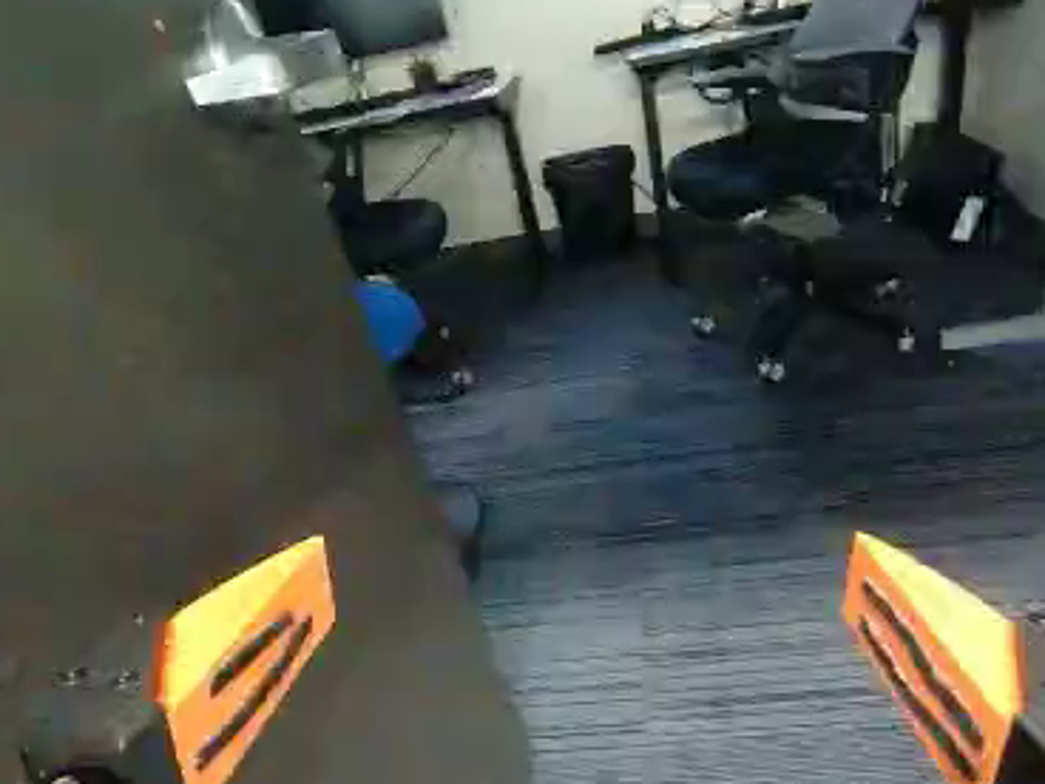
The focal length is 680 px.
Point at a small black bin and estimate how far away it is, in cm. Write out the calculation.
Position in the image: (592, 180)
Opposite edges: (558, 211), (631, 196)
Size in the image = √((631 − 558)² + (211 − 196)²) = 75 px
Real size ≈ 30.0 cm
Depth = focal length × real size ÷ size in the image = 680 × 30.0 ÷ 75 = 272.0 cm
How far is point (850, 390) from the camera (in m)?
1.699
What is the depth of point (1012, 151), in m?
2.259
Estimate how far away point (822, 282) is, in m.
2.135
